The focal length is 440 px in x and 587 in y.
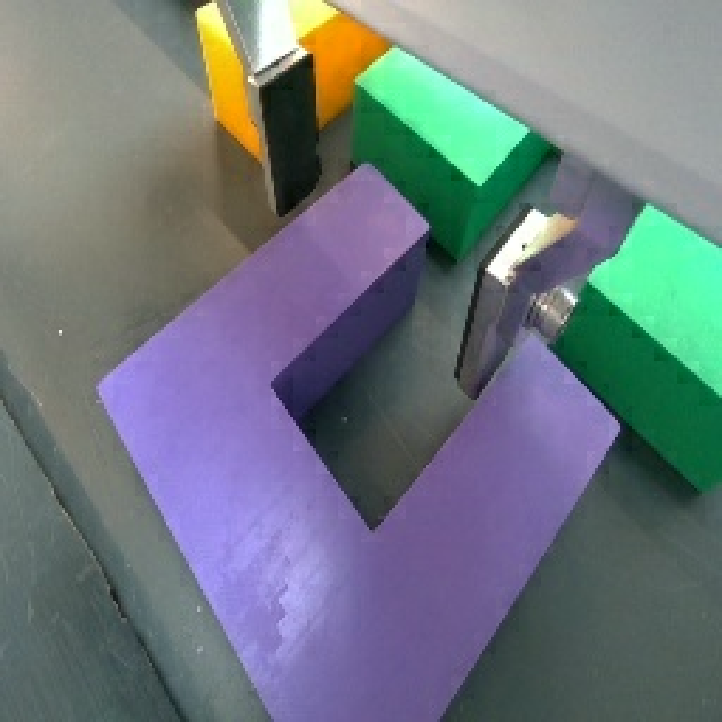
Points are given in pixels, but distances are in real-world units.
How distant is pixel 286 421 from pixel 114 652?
0.059 meters

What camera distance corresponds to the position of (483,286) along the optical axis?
11.9 centimetres

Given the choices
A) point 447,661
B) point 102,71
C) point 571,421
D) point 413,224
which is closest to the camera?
point 447,661

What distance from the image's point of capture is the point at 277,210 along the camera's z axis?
169 millimetres

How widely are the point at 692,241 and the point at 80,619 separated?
0.200m

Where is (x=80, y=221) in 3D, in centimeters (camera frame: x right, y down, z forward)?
(-10.9, -4.2, 17.4)

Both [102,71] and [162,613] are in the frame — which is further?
[102,71]

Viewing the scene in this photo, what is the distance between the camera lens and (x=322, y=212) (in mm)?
142

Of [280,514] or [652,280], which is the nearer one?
[280,514]

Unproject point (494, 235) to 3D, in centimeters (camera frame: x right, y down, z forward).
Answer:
(5.9, -3.9, 18.1)

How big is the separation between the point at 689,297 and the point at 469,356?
7.2cm

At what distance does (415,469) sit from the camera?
14.2 cm

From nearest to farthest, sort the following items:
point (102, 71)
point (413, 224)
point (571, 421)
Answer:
point (571, 421)
point (413, 224)
point (102, 71)

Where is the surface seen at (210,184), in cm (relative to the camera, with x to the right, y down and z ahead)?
(-6.0, -5.6, 18.5)

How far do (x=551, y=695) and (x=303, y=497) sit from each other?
0.080 m

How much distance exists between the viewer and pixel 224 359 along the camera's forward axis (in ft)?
0.393

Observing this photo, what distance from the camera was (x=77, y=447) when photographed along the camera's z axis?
0.455ft

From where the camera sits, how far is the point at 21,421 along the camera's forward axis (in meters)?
0.141

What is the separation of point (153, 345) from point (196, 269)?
53 mm

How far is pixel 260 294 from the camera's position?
0.129m

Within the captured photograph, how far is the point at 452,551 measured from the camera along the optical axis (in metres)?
0.103

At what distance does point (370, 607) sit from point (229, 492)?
0.128 ft

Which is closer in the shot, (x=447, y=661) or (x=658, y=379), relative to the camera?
(x=447, y=661)
